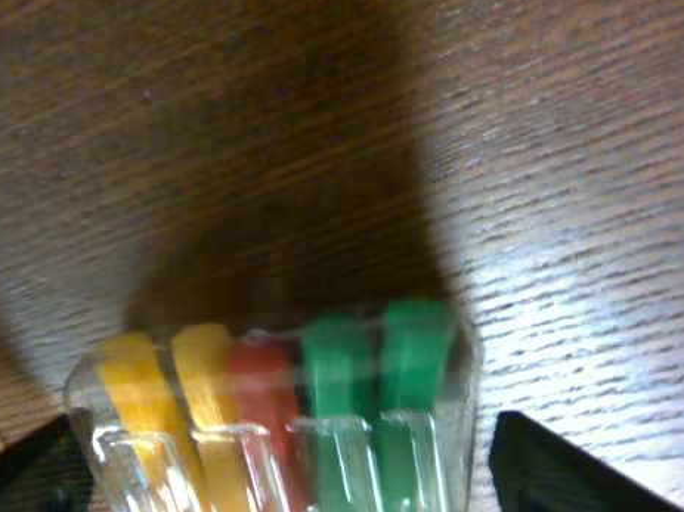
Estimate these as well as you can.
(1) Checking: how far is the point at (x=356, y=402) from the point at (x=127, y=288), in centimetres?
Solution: 5.0 cm
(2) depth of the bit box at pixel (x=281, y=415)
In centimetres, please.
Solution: 8.1 cm
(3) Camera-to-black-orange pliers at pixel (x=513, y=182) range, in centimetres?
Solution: not in the image
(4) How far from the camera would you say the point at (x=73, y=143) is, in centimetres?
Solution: 8.0 cm
